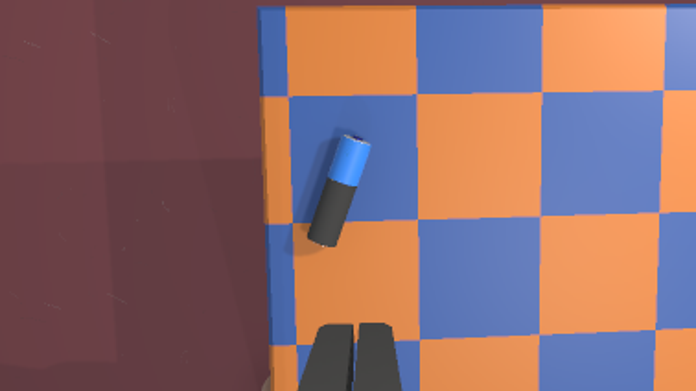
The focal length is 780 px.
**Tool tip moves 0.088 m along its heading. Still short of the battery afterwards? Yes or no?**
Yes

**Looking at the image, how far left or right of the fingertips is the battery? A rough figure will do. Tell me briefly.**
Close to 0.02 m to the left.

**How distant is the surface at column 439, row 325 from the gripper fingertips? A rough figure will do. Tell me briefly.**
Around 0.26 m to the surface at column 439, row 325.

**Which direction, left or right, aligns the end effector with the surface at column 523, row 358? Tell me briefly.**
right

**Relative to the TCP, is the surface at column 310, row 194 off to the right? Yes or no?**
No

